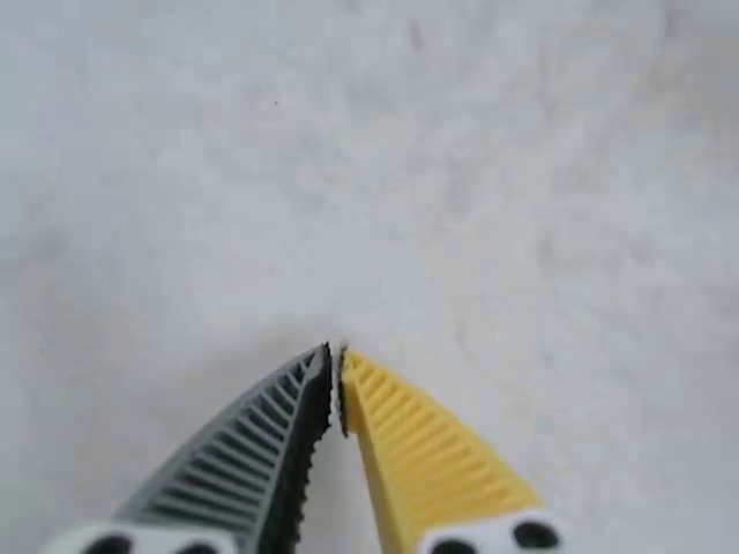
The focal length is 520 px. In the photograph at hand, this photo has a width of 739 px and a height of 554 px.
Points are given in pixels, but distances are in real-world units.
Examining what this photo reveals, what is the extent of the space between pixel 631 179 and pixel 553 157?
0.83 inches

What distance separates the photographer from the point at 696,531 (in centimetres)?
12.8

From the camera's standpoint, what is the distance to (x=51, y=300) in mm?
165

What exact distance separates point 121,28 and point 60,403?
123 millimetres

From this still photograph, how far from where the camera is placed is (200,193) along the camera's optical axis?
0.161 m

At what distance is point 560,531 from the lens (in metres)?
0.076

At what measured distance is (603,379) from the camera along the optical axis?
135mm

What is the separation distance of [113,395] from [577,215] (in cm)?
14.4

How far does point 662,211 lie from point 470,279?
0.053 m

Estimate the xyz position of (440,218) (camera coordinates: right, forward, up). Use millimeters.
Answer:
(19, 148, 17)

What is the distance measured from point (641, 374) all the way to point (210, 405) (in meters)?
0.118

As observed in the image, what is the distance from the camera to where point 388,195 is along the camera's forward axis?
0.495 feet

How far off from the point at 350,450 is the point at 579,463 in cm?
5.9

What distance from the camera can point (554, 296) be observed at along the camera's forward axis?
0.459 ft

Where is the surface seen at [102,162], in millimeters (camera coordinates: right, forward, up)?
(-87, 169, 38)

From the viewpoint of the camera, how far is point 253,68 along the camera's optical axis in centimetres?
16.4

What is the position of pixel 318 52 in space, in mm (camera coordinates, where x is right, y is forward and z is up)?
(-17, 161, 70)

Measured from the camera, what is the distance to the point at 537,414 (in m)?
0.137
